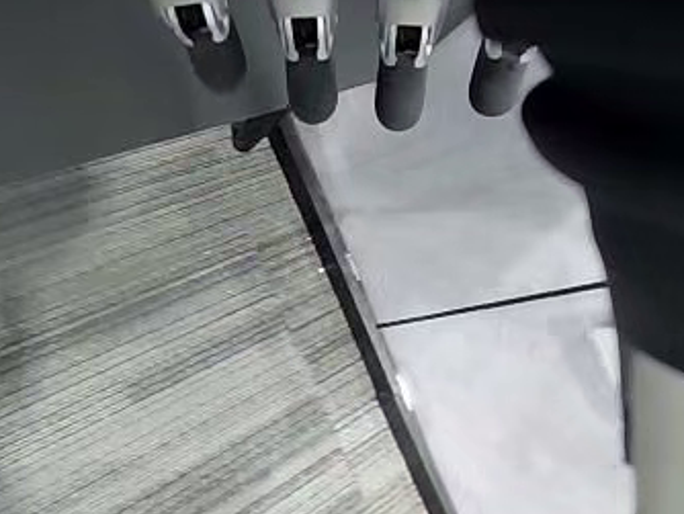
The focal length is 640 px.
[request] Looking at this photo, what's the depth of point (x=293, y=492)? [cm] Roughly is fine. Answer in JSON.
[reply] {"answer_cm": 71}
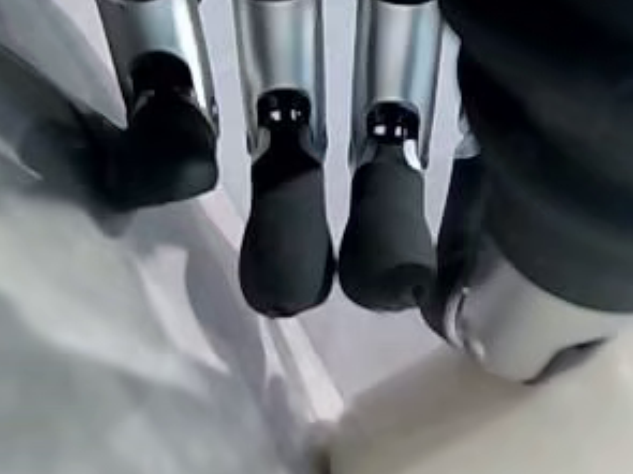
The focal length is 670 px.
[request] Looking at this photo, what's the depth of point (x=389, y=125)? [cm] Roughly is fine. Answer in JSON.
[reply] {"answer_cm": 13}
